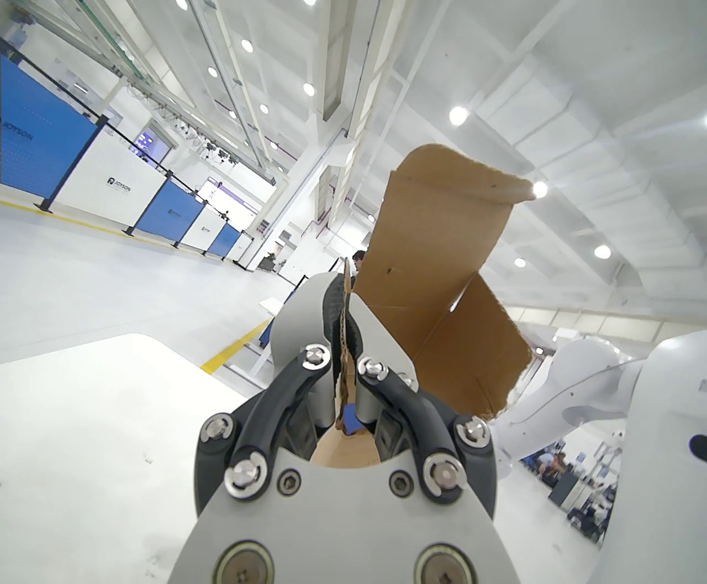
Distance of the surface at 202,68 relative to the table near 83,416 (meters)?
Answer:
6.916 meters
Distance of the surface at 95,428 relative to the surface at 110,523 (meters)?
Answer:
0.139 meters
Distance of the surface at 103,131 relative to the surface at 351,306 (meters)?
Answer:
4.122 meters
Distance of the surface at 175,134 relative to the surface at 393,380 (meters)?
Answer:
7.446 meters
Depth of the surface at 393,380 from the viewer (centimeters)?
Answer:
8.3 centimeters
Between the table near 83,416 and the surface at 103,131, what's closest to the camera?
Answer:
The table near 83,416
